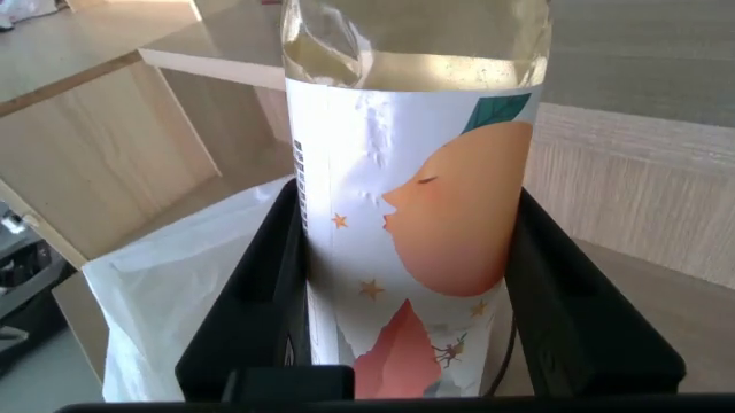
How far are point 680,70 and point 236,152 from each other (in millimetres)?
694

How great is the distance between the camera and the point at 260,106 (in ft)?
2.458

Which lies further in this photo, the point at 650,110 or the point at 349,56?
the point at 650,110

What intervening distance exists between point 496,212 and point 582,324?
0.093ft

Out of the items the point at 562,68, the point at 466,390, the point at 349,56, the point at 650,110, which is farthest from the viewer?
the point at 562,68

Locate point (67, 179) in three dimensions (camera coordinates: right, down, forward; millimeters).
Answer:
(-481, -34, 593)

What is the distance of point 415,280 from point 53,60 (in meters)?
0.809

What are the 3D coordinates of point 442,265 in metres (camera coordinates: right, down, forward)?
(0.017, 0.015, 0.089)

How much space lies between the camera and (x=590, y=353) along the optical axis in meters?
0.065

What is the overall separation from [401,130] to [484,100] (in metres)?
0.016

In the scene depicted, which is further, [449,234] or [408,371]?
[408,371]

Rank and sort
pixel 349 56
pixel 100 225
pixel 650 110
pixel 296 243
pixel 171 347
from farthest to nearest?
pixel 100 225 → pixel 171 347 → pixel 650 110 → pixel 296 243 → pixel 349 56

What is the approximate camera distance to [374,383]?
0.110 m

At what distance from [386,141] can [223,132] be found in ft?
2.329

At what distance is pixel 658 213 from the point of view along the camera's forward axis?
1.220 ft

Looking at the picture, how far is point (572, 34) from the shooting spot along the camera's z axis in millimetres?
274

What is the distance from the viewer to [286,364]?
0.075 m

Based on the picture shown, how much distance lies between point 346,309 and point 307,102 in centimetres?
5.4

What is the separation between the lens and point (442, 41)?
6.9cm

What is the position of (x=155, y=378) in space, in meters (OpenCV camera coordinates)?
(-0.158, 0.131, 0.275)

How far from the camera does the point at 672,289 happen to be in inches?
15.42

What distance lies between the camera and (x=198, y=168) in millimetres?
728

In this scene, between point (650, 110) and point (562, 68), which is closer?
point (650, 110)
